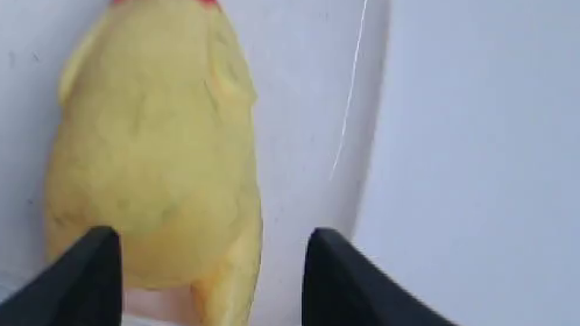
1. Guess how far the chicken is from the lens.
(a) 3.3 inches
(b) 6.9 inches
b
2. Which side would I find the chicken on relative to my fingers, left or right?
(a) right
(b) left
b
